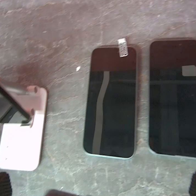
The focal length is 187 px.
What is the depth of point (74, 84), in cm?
29.0
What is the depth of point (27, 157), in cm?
26.2
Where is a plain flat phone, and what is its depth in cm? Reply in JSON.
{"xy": [177, 97], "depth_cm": 24.2}
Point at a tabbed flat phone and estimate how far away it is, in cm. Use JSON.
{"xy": [109, 100], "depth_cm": 26.2}
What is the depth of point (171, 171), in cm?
22.5
